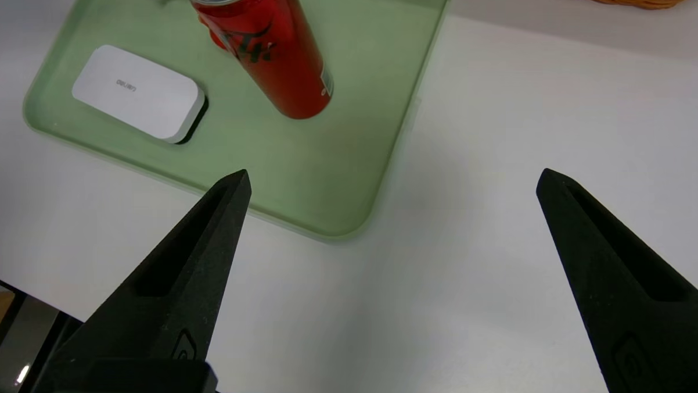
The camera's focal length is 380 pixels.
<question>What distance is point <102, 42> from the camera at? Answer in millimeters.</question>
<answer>Looks like 400 mm.</answer>
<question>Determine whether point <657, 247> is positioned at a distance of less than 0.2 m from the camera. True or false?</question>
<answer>false</answer>
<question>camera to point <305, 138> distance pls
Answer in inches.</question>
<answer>Roughly 13.0 in from the viewpoint.</answer>
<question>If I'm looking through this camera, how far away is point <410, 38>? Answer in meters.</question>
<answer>About 0.330 m from the camera.</answer>
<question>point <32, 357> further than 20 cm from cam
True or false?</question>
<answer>true</answer>
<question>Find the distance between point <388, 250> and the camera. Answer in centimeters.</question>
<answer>I'd estimate 29.8 cm.</answer>
